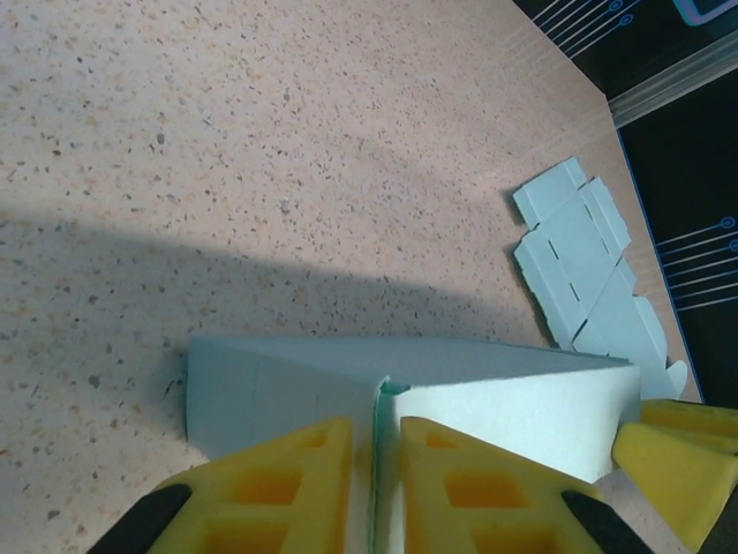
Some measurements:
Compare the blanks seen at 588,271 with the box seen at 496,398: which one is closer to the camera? The box
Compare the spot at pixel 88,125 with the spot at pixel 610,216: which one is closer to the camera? The spot at pixel 88,125
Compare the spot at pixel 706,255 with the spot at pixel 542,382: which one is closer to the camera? The spot at pixel 542,382
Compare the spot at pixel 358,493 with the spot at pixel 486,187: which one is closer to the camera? The spot at pixel 358,493
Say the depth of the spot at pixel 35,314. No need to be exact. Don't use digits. Fifteen centimetres
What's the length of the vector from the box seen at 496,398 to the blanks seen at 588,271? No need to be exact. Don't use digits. Forty centimetres
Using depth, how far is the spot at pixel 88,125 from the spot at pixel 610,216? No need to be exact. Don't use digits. Fifty-eight centimetres
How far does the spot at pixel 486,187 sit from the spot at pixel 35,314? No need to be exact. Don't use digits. Thirty-three centimetres
